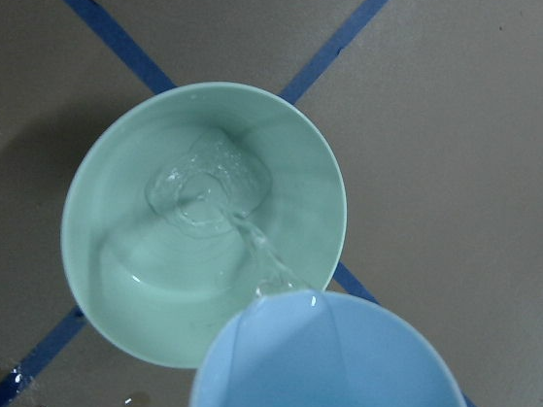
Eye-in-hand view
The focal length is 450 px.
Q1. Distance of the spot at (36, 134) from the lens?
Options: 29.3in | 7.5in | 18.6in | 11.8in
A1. 7.5in

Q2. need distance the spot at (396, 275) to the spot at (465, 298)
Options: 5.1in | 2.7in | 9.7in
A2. 2.7in

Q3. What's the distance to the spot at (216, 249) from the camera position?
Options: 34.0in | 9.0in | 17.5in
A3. 9.0in

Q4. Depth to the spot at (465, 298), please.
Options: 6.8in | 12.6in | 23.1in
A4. 12.6in

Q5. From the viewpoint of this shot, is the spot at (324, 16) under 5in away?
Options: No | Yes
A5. No

